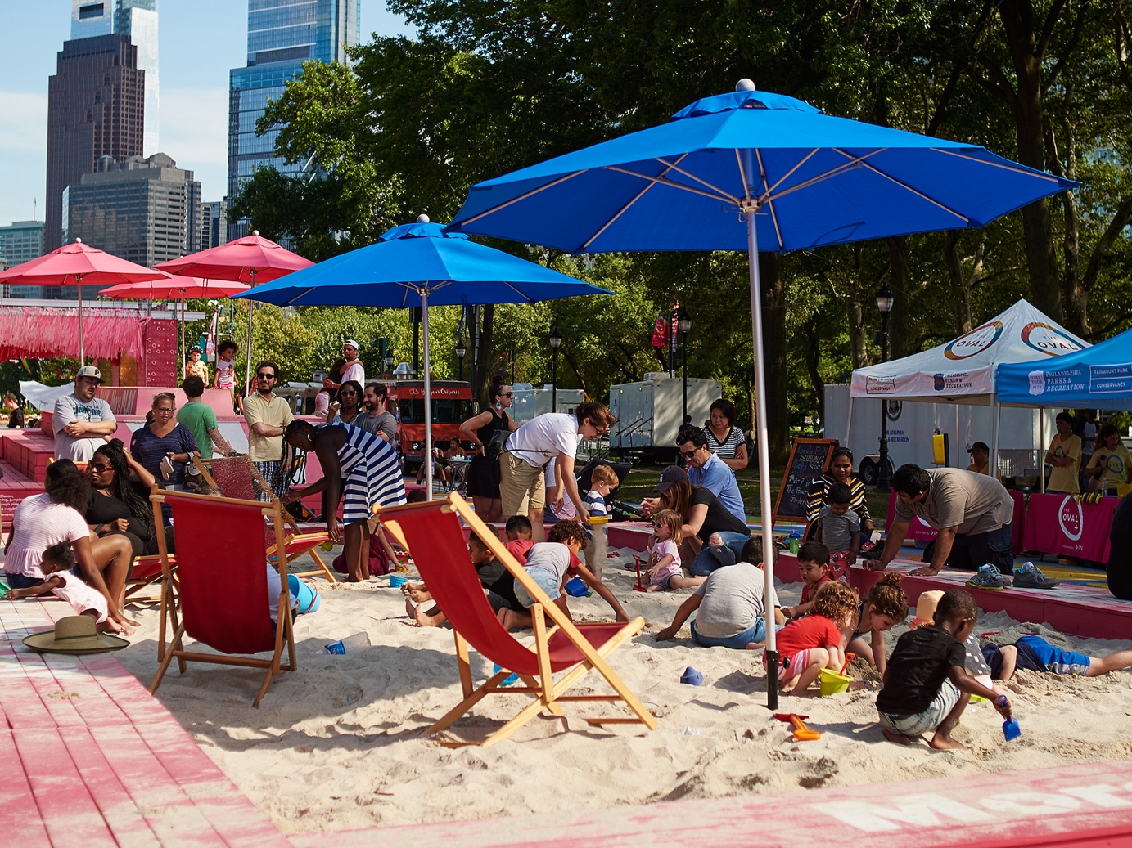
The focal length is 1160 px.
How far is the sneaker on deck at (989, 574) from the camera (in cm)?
742.2
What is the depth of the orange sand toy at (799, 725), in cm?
461.3
